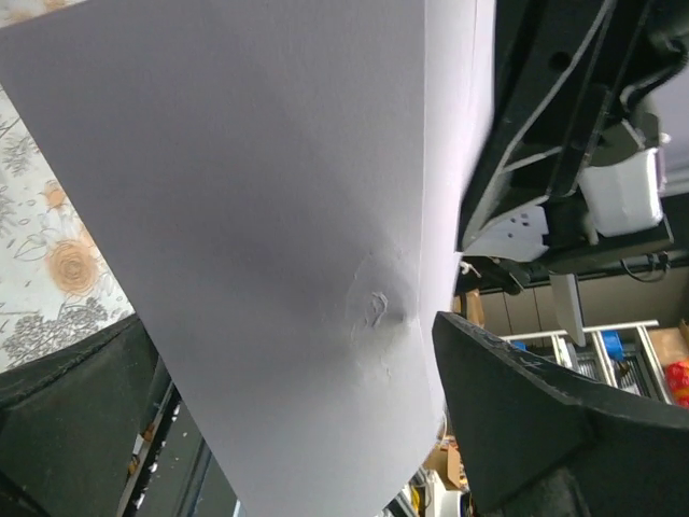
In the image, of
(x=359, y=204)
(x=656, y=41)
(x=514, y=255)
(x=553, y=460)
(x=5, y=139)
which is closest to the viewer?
(x=553, y=460)

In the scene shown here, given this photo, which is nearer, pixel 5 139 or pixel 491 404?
pixel 491 404

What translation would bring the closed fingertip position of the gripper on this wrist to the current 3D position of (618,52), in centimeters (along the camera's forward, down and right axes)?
(5.7, -10.7, 13.1)

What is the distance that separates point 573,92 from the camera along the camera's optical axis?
20.3 centimetres

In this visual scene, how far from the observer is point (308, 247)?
0.13 meters

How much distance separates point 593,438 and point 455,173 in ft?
0.33

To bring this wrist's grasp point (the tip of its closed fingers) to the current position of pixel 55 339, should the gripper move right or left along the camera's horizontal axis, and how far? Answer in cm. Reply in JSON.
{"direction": "left", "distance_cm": 18.2}

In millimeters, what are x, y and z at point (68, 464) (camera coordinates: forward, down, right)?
(85, 40, -54)

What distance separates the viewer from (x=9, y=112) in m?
0.30

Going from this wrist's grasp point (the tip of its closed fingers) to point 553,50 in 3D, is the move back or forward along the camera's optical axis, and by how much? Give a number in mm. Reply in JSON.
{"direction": "forward", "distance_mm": 34}

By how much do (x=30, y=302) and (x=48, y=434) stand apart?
26.1 cm

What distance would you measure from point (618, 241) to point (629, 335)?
4.22 m

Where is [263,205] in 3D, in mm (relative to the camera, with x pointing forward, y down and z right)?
(117, -14, -21)

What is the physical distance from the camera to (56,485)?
0.08m

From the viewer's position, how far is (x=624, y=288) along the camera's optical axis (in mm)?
4694

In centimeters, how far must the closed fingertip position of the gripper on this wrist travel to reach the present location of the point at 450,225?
6.4

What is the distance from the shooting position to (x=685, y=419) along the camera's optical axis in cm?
7.0

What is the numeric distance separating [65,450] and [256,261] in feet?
0.20

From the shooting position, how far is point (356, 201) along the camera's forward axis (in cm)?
12.9

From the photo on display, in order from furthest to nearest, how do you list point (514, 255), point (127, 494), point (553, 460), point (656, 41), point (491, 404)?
point (514, 255) > point (127, 494) > point (656, 41) > point (491, 404) > point (553, 460)

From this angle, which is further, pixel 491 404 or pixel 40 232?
pixel 40 232

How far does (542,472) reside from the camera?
0.09 m

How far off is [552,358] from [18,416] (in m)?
4.65

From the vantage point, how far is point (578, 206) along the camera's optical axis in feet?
1.63

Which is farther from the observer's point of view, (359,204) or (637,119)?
(637,119)

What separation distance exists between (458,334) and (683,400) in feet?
13.73

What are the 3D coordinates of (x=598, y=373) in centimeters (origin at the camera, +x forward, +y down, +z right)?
(399.7, 94.9, 208.2)
